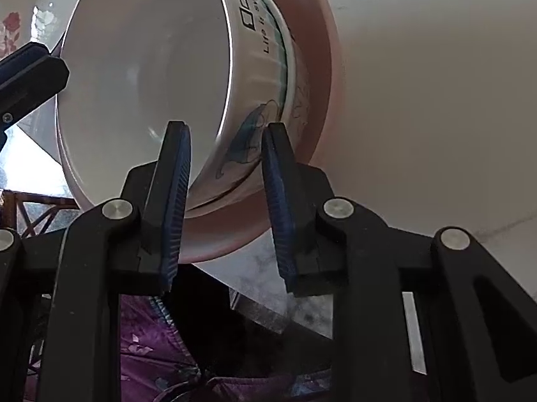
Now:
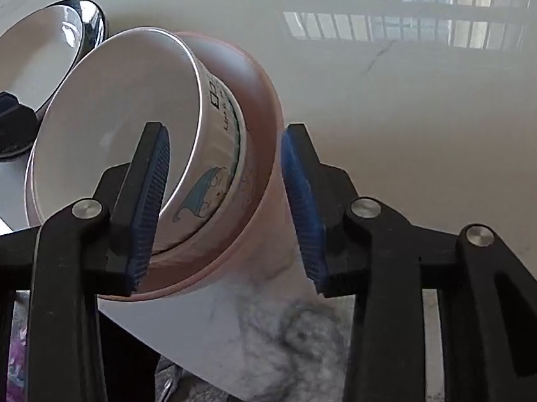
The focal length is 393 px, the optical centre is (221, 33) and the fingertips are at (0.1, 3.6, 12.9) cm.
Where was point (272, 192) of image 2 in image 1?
[336, 99]
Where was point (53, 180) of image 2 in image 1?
[88, 127]
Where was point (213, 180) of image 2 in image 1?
[259, 121]
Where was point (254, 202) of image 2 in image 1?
[315, 122]
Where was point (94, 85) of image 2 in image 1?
[109, 11]
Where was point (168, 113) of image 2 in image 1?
[196, 35]
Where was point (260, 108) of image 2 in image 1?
[304, 5]
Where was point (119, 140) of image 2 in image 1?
[145, 72]
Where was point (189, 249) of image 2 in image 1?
[244, 192]
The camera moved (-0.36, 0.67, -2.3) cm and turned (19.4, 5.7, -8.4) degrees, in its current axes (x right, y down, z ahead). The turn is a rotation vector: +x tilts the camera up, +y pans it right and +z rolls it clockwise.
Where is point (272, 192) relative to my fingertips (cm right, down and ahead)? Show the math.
Same point in image 1: (336, 99)
Lens distortion: too large to triangulate
Depth ~ 15.4 cm
Right of the camera ~ 2.1 cm
Down from the camera ~ 6.7 cm
From the fingertips = (right, down, depth) - fingertips = (2.1, 6.7, 15.4) - (0.1, 3.6, 12.9) = (2.0, 3.1, 2.5) cm
Between the fingers? no
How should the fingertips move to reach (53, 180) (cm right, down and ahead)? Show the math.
Same point in image 1: (88, 127)
Lens distortion: too large to triangulate
Depth ~ 18.7 cm
Right of the camera ~ -9.1 cm
Down from the camera ~ 7.9 cm
From the fingertips = (right, down, depth) - fingertips = (-9.1, 7.9, 18.7) - (0.1, 3.6, 12.9) = (-9.2, 4.3, 5.8) cm
Between the fingers? no
